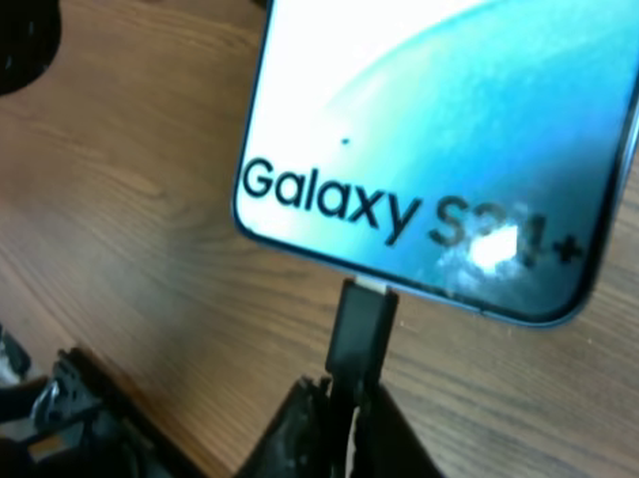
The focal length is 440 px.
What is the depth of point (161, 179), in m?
0.423
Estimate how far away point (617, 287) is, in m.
0.237
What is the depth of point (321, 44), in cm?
8.8
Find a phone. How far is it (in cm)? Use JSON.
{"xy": [445, 121], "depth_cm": 7.7}
